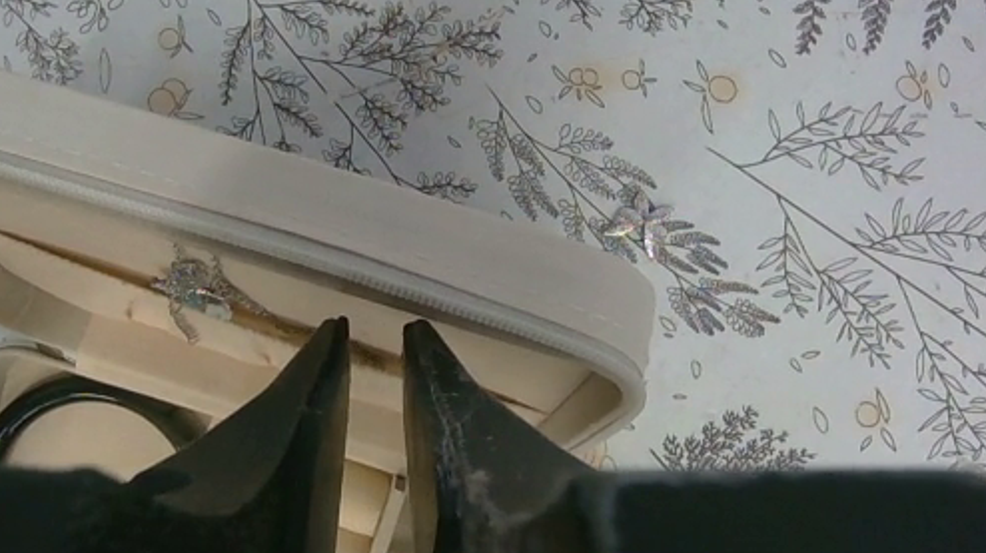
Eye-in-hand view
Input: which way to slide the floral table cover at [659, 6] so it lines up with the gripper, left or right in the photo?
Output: left
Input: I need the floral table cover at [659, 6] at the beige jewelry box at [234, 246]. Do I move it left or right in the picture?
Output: left
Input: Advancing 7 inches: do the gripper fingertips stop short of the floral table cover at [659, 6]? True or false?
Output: False.
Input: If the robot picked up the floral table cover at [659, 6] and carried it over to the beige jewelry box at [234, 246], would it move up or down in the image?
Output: down
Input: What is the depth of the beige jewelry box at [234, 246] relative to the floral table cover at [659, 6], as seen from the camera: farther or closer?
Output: closer
